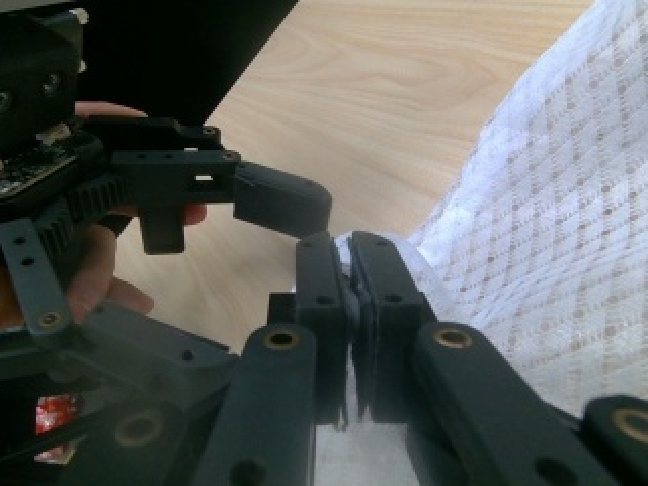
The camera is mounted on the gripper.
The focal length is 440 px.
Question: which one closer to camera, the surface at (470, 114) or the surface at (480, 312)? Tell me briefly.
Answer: Looks like the surface at (480, 312).

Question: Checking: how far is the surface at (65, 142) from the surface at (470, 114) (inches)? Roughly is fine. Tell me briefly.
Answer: Close to 7in.

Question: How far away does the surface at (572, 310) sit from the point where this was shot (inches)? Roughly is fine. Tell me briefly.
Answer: The camera is 5in from the surface at (572, 310).

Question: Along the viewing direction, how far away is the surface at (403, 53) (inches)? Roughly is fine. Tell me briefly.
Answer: 10in.

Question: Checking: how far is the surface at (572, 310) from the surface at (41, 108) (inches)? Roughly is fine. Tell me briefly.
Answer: I'd say 7in.

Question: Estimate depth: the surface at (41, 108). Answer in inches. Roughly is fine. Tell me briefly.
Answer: Somewhere near 6in.

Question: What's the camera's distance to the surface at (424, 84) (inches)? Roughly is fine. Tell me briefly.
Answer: It's 9in away.

